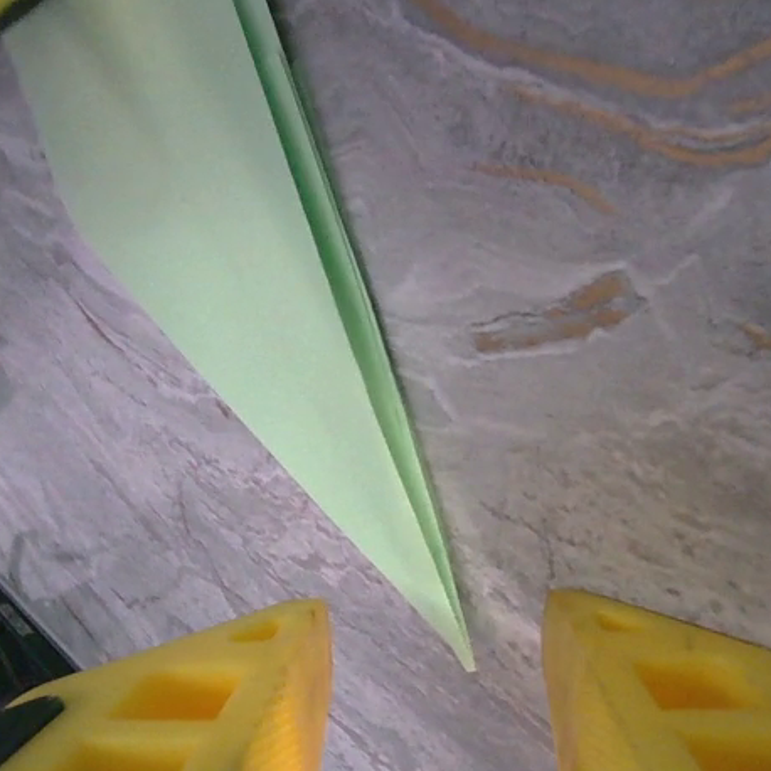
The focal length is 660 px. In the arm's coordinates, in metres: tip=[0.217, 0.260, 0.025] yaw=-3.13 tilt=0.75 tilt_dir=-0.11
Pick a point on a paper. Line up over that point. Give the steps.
Paper: pixel (184, 159)
Where the gripper would land: (489, 586)
Gap right in the image ≈ -0.068 m
Gap up in the image ≈ 0.063 m
Image right, in the arm's axes = (cos(yaw), sin(yaw)) = (cos(-3.13), sin(-3.13)) = (-1.000, -0.012)
Image up, in the arm's axes = (-sin(yaw), cos(yaw)) = (0.012, -1.000)
Move = gap right × image right + gap up × image up = -0.068 × (-1.000, -0.012) + 0.063 × (0.012, -1.000) = (0.069, -0.062) m
Target = tip + move = (0.217, 0.260) + (0.069, -0.062) = (0.286, 0.198) m
Length of the move = √(0.069² + (-0.062)²) = 0.093 m
Lined up before moving (within 0.02 m)? 0.093 ≥ 0.02, so no
